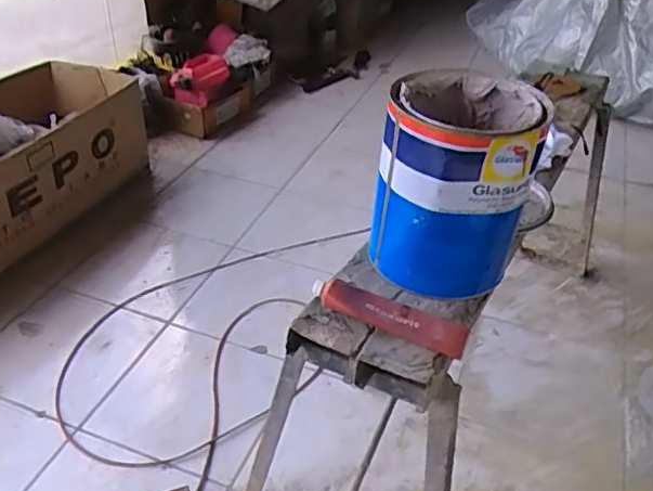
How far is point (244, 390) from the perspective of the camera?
1182mm

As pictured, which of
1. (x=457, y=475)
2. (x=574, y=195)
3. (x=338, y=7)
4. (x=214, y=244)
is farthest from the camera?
(x=338, y=7)

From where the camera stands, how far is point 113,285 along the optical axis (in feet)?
4.988

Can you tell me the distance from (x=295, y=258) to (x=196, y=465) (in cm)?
67.1

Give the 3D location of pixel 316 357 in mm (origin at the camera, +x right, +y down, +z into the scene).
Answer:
(-12, 131, 719)

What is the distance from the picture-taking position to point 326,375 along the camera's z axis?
4.088 feet

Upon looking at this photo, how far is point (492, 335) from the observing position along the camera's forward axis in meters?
1.362

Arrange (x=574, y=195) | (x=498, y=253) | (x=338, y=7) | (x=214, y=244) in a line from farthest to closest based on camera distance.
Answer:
1. (x=338, y=7)
2. (x=574, y=195)
3. (x=214, y=244)
4. (x=498, y=253)

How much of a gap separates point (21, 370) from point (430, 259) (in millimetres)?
1017

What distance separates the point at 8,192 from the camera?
1.418m

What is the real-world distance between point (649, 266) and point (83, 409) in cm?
140.4

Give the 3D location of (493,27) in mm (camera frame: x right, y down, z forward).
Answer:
(668, -873, 2576)

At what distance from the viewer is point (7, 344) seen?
1.367m

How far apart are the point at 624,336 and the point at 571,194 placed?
55.1cm

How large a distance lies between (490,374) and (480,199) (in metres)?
0.724

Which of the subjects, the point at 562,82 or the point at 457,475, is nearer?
the point at 457,475

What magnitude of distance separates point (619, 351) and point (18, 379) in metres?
1.293

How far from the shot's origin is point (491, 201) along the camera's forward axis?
2.120ft

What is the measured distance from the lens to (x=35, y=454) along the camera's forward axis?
3.559ft

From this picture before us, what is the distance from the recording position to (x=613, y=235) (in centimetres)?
173.6

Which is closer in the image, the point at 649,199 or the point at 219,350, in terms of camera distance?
the point at 219,350

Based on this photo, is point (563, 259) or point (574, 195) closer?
point (563, 259)

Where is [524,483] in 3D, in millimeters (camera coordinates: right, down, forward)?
(345, 416, 1075)
